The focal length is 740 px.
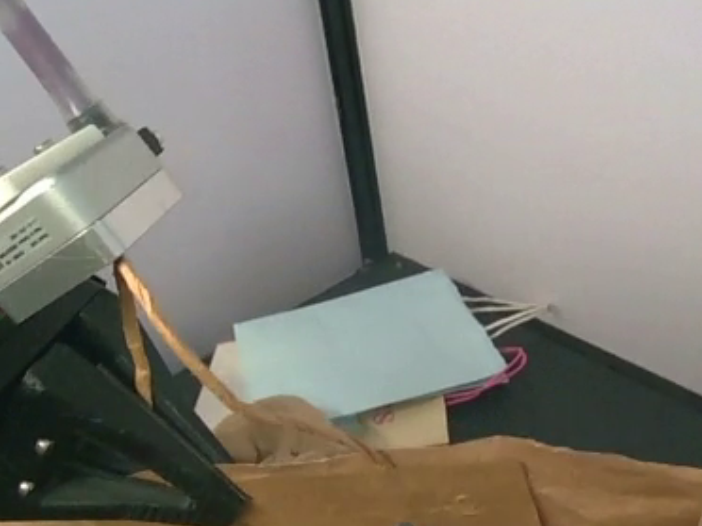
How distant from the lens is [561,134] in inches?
28.53

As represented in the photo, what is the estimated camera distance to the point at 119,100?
813 mm

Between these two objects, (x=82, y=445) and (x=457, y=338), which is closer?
(x=82, y=445)

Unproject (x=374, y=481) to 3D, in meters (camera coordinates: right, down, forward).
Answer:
(0.007, 0.067, 0.222)

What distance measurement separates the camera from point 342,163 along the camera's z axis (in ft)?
3.346

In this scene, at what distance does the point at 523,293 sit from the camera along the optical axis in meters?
0.872

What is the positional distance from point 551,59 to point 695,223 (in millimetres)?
202

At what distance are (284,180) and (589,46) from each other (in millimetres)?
442

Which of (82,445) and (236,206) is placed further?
(236,206)

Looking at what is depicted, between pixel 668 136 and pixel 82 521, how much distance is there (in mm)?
563

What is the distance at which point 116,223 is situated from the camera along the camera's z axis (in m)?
0.175

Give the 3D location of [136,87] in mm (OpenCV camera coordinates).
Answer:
(-228, -187, 818)

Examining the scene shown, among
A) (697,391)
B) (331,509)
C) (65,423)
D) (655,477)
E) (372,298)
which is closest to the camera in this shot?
(655,477)

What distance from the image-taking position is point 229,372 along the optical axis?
83.8cm

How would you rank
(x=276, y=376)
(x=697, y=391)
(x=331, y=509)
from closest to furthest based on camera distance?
(x=331, y=509) < (x=697, y=391) < (x=276, y=376)

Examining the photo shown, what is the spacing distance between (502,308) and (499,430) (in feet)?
0.684

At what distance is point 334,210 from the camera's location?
40.91 inches

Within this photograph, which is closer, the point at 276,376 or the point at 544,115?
the point at 544,115

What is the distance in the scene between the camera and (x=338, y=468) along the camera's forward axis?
0.226 m

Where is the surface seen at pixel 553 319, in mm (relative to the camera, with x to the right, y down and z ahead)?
(237, 66, 847)

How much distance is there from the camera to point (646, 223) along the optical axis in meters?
0.686

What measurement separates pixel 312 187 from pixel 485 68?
1.044 ft

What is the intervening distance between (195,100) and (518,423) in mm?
505
